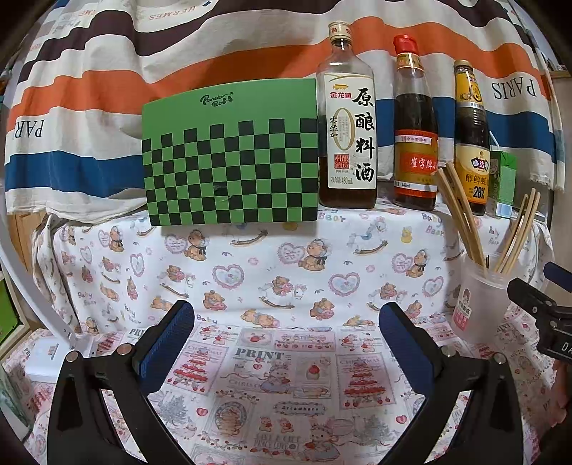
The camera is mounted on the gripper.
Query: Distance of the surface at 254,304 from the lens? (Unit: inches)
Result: 10
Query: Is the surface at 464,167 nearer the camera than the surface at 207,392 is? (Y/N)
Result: N
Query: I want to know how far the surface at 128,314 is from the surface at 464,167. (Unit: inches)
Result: 21
